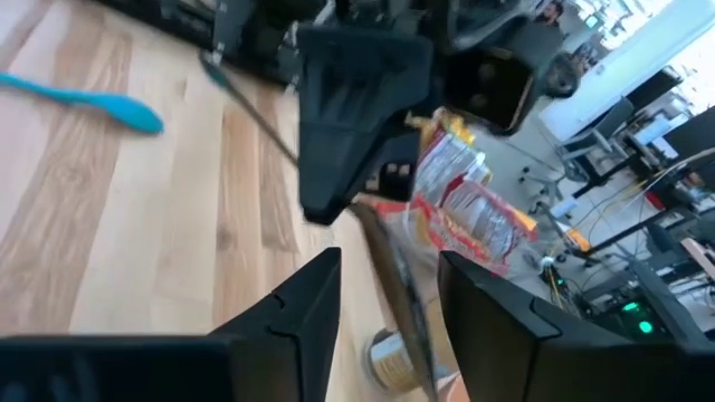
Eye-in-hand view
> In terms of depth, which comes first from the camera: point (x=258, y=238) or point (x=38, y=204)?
point (x=38, y=204)
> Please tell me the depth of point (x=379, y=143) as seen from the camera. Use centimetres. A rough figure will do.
17cm
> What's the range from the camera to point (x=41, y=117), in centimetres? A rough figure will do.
29cm
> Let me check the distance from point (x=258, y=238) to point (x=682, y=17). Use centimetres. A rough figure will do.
555cm
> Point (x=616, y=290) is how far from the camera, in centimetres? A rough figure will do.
271cm
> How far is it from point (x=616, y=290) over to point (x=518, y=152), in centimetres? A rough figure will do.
210cm
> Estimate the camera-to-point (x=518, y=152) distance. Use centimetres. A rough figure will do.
438cm
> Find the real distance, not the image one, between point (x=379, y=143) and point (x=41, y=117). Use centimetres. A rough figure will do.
30cm
